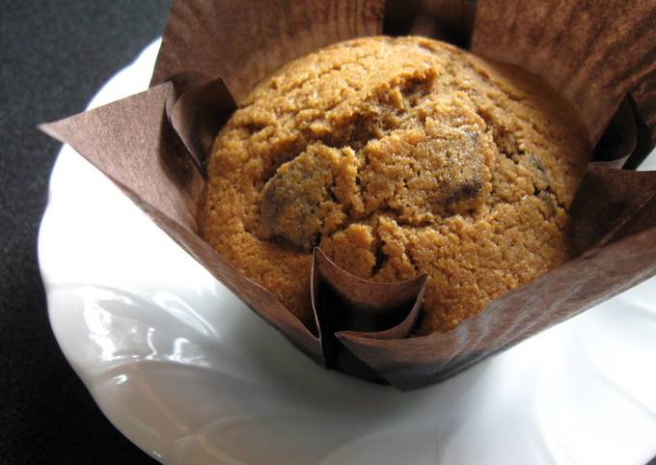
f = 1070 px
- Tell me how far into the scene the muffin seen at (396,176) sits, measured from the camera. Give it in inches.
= 7.6
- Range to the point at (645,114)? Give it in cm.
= 21.0
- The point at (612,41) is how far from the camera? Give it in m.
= 0.211
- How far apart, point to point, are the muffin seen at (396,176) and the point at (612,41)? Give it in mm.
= 55
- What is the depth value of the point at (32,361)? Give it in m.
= 0.234
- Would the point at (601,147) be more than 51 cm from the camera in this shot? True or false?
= false
